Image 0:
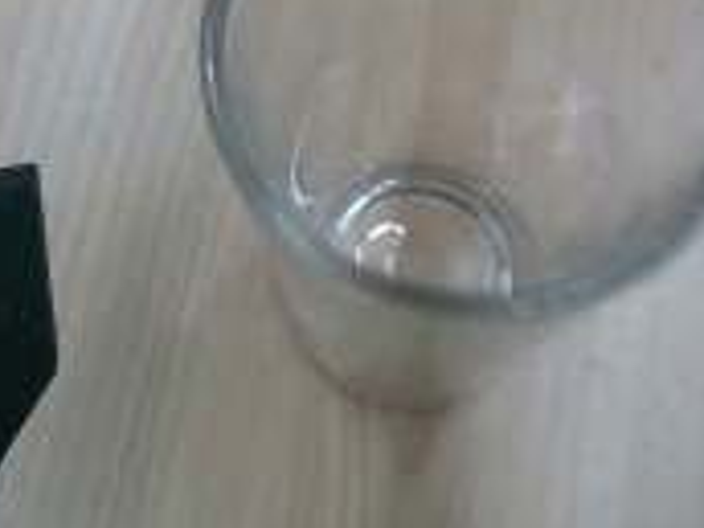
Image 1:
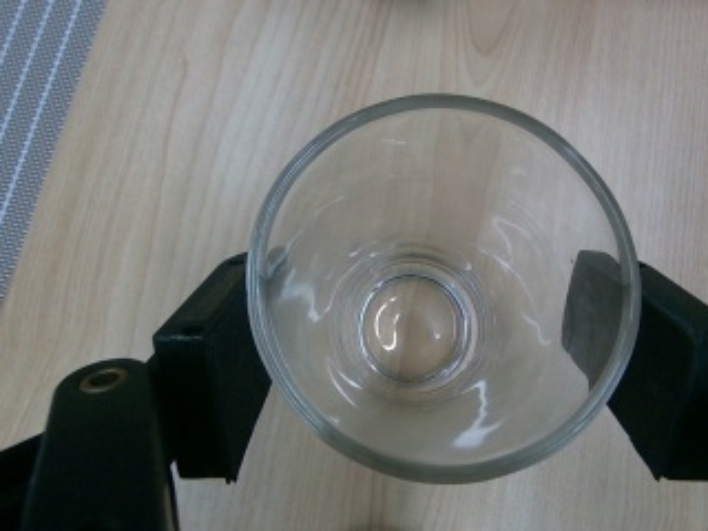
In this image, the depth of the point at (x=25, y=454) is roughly 3 inches.
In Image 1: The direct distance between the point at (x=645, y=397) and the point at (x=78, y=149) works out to 9 inches.
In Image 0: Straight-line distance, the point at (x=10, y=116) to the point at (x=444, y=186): 4 inches.
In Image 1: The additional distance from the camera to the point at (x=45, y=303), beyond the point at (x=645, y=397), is 5 inches.
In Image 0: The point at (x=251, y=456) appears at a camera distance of 8 inches.
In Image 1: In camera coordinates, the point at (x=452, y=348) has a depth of 7 inches.
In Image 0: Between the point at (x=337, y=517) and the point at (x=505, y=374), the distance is 2 inches.
